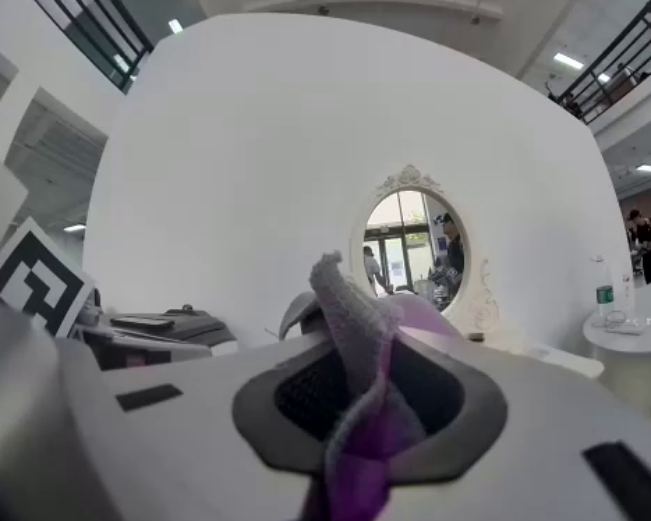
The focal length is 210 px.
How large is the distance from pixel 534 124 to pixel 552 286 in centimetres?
104.0

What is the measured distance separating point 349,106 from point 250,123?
20.60 inches

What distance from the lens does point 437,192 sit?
0.788 m

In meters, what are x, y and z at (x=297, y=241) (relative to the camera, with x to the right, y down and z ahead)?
(-0.115, -0.075, 0.877)

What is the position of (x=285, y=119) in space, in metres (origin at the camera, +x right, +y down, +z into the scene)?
(-0.233, -0.697, 0.930)

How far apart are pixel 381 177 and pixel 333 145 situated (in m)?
0.273

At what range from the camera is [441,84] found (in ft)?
2.766

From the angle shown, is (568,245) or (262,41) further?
(262,41)

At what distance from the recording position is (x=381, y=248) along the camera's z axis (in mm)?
846

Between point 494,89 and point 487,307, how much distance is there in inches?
53.97

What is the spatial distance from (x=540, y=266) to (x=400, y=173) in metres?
0.823

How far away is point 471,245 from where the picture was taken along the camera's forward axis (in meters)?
0.743

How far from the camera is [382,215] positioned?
0.853 m

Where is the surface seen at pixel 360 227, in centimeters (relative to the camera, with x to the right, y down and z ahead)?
(13.7, -12.9, 82.5)

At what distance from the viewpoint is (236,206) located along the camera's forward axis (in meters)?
0.930

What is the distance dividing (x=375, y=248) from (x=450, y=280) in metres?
0.354

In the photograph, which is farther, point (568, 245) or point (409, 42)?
point (409, 42)

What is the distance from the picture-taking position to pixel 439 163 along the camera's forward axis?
2.619 feet

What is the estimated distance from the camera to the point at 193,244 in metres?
0.965

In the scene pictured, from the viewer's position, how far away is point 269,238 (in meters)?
0.898
